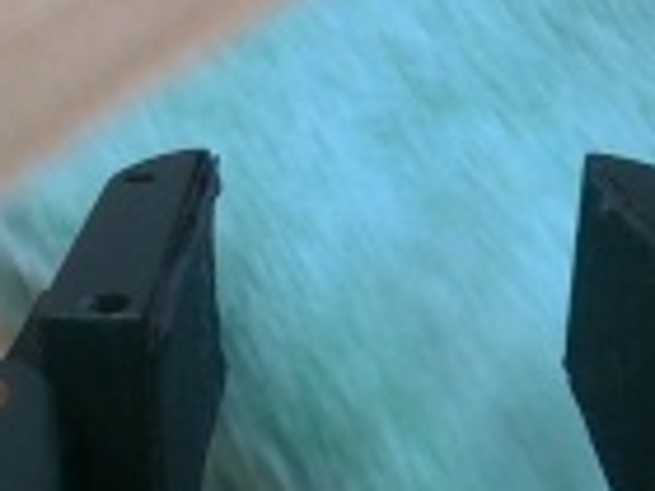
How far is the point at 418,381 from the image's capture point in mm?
121

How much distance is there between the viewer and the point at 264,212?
0.13 m

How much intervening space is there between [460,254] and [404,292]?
0.01 metres

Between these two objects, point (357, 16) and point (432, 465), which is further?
point (357, 16)

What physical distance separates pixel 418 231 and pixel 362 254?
0.01m

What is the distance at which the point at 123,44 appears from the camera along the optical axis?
0.17 m

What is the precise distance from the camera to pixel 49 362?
0.242 feet

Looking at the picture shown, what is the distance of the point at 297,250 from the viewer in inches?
5.06

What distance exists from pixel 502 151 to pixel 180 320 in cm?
8.1

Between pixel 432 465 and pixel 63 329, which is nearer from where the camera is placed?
pixel 63 329

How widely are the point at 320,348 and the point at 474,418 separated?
0.066ft

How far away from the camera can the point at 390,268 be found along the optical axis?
0.13m

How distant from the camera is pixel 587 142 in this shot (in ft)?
0.52

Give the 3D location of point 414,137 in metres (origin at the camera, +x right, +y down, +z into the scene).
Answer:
(0.013, -0.016, 0.148)

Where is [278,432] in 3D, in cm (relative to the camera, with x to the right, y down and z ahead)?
(-0.5, 2.1, 11.3)

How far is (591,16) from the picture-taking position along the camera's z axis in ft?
0.56

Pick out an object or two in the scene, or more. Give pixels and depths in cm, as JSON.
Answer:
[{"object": "cloth", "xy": [465, 91], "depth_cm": 15.7}]
